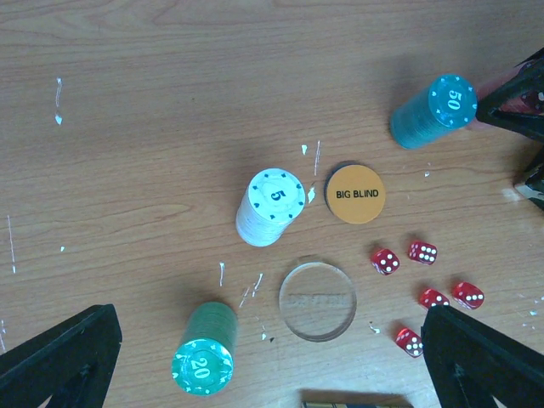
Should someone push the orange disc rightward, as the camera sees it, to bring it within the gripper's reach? no
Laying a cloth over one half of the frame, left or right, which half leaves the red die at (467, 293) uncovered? left
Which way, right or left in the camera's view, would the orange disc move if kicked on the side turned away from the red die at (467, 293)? right
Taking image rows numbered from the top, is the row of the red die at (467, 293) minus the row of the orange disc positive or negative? positive
